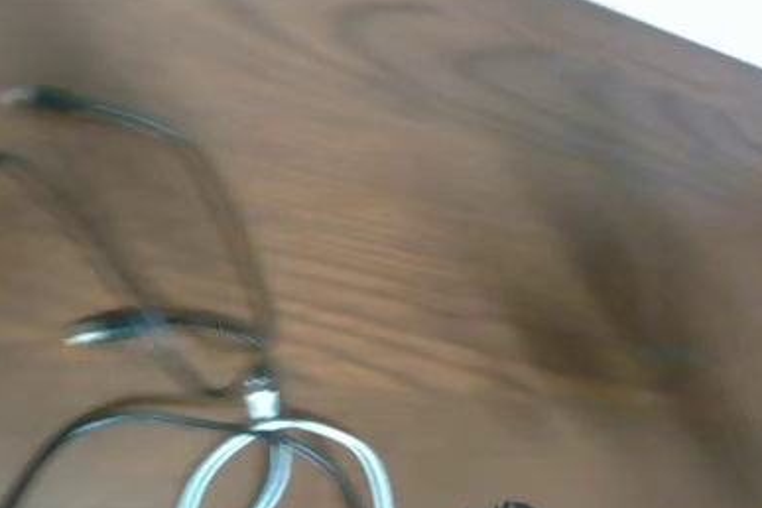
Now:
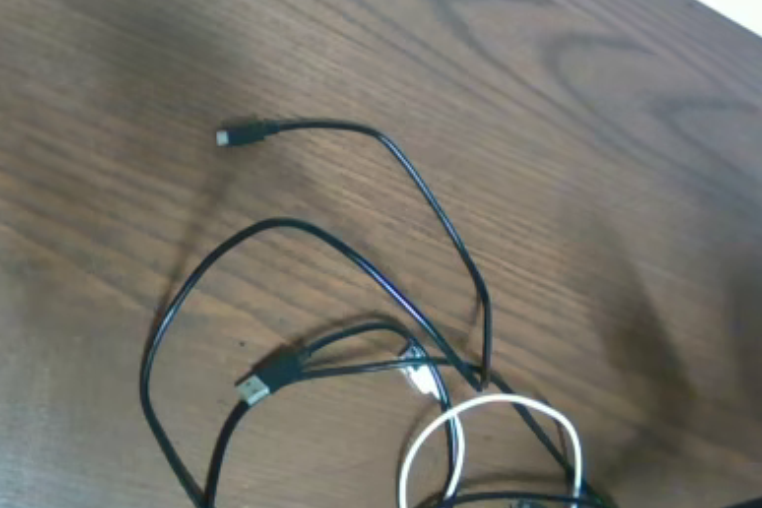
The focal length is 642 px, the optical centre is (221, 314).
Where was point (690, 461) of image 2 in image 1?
[543, 397]
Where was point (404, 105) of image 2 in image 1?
[200, 95]
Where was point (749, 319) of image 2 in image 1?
[581, 252]
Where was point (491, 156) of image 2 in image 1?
[298, 133]
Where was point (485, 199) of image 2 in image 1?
[298, 176]
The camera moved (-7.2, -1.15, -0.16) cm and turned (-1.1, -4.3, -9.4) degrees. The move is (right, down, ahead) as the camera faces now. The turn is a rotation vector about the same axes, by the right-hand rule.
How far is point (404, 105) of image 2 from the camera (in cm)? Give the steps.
Same point in image 1: (200, 95)
Lens distortion: small
Without the rotation = (200, 95) rotated by (1.1, 4.3, 9.4) degrees = (285, 84)
Disparity in x = 285 − 404 = -119 px
Pixels from centre = 285 − 221 = 64 px
Depth = (focal length × move right − pixels from centre × move ahead) / disparity = (642 × (-7.2) − 64 × (-0.16)) / (-119) = (-4622.4 − (-10.24)) / (-119) = -4612.16 / (-119) = 38.8 cm
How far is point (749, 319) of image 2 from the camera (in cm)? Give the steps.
Same point in image 1: (581, 252)
Lens distortion: too large to triangulate
Estimated depth ≈ 46.0 cm
